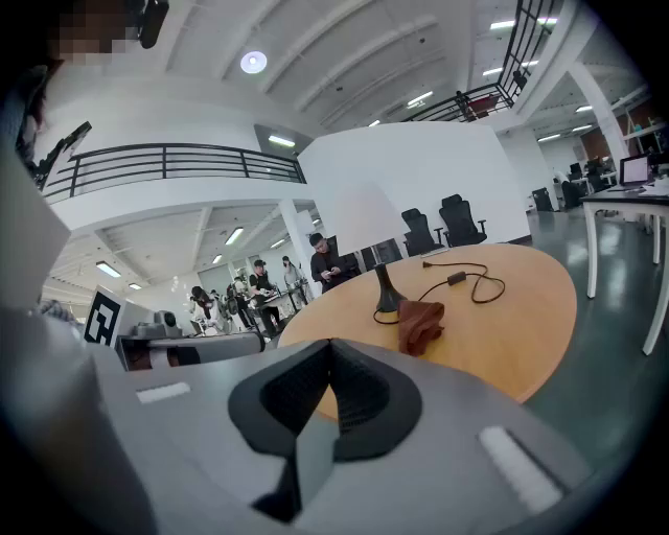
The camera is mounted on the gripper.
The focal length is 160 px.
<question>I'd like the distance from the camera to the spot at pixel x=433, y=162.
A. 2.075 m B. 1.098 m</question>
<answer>A</answer>
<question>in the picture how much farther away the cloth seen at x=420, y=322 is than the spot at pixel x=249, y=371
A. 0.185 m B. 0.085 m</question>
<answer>A</answer>
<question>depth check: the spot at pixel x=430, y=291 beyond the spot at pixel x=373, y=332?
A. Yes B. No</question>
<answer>A</answer>
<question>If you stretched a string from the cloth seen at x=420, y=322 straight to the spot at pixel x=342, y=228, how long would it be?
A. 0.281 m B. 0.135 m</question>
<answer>A</answer>
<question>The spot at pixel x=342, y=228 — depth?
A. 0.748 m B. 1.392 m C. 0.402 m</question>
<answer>C</answer>
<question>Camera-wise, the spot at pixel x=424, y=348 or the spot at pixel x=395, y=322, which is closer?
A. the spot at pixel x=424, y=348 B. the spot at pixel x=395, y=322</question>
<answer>A</answer>
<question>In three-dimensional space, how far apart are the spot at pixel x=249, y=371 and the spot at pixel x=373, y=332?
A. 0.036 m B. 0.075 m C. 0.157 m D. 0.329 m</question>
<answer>D</answer>
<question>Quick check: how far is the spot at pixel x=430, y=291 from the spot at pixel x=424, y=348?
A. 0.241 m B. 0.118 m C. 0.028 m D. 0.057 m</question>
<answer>A</answer>
